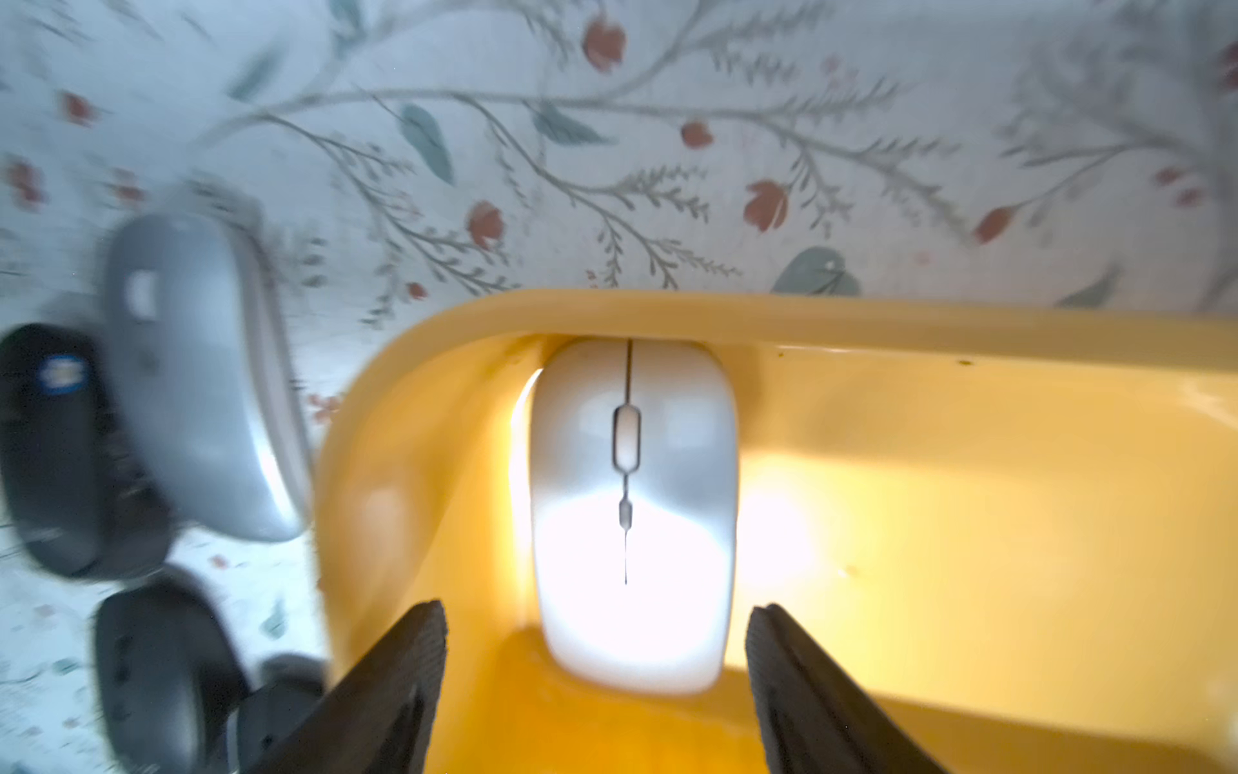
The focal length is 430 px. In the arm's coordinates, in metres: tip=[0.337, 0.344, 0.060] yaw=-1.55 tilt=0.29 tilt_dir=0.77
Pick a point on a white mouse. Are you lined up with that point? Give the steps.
White mouse: at (634, 447)
Spot straight below the gripper: (619, 558)
Offset right in the picture ≈ 0.003 m
Offset up in the picture ≈ 0.029 m
Picture right, in the arm's axes = (cos(yaw), sin(yaw)) = (cos(-1.55), sin(-1.55)) = (0.021, -1.000)
Picture up, in the arm's axes = (-sin(yaw), cos(yaw)) = (1.000, 0.021)
Move = offset right × picture right + offset up × picture up = 0.003 × (0.021, -1.000) + 0.029 × (1.000, 0.021) = (0.029, -0.002) m
Goal = tip + move = (0.337, 0.344) + (0.029, -0.002) = (0.366, 0.342) m
Distance to move = √(0.029² + (-0.002)²) = 0.029 m
Lined up (within 0.02 m)? 0.029 ≥ 0.02, so no
